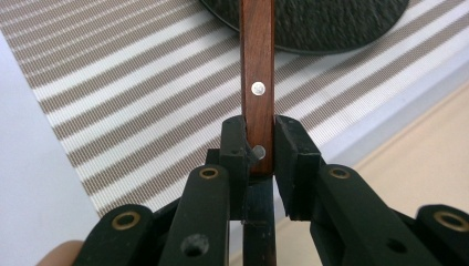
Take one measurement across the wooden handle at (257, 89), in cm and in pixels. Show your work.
Actual size ≈ 1.2 cm
Opposite edges: (242, 89), (272, 89)
Apparent size = 272 - 242 = 30 px
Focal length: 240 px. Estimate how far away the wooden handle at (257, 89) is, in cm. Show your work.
Distance from the camera = focal length * actual size / apparent size = 240 * 1.2 / 30 = 9.6 cm
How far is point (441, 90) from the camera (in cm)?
20.6
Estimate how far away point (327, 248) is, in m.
0.067
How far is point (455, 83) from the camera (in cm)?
20.9
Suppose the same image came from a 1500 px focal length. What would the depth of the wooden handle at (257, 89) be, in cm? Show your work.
Distance from the camera = focal length * actual size / apparent size = 1500 * 1.2 / 30 = 60.0 cm
